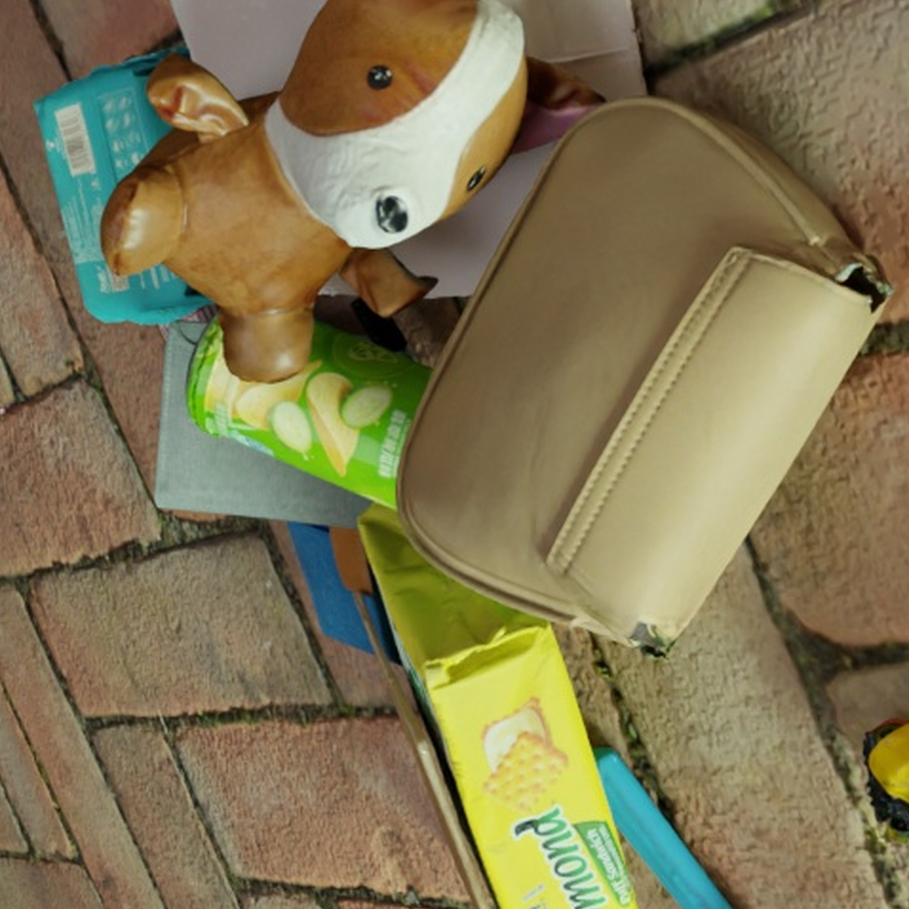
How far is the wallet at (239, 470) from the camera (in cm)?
90.5
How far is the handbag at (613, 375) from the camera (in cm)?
67.8
